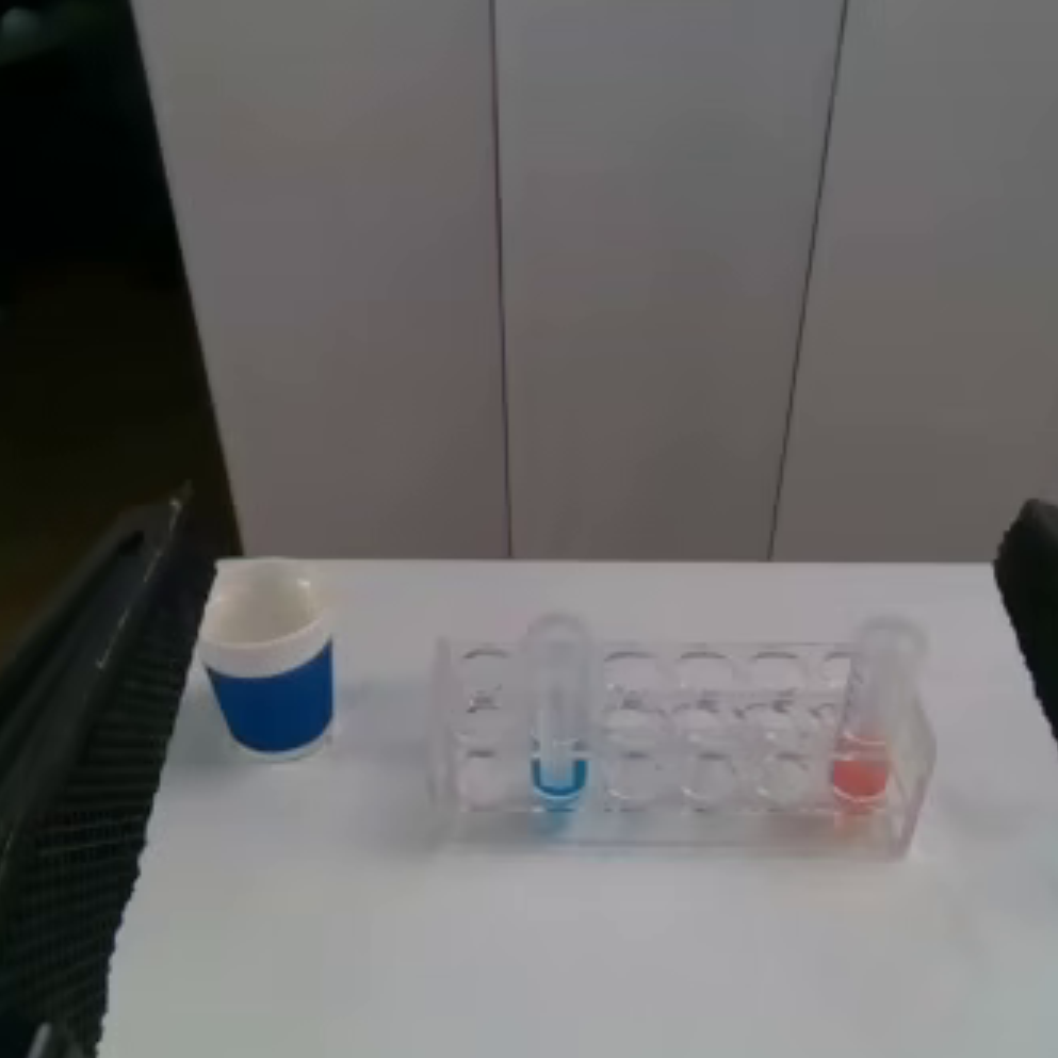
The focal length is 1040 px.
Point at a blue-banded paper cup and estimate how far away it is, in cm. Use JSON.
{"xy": [266, 647], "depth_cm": 50.8}
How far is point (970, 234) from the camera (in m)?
1.14
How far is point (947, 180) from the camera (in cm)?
111.8
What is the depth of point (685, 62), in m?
1.13
